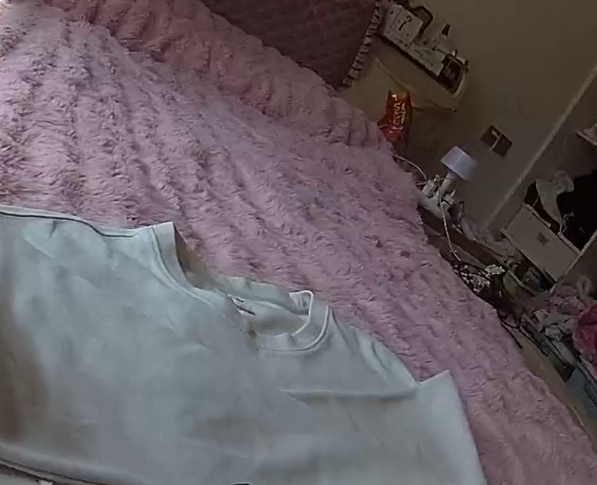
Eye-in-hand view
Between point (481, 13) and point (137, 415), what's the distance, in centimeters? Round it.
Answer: 260 cm
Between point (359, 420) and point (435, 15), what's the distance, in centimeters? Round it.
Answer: 230 cm
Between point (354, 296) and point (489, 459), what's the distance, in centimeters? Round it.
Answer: 25 cm
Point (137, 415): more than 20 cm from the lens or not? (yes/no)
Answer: yes
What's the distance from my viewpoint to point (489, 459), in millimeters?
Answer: 623 mm
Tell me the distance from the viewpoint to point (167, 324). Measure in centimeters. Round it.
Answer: 45 cm
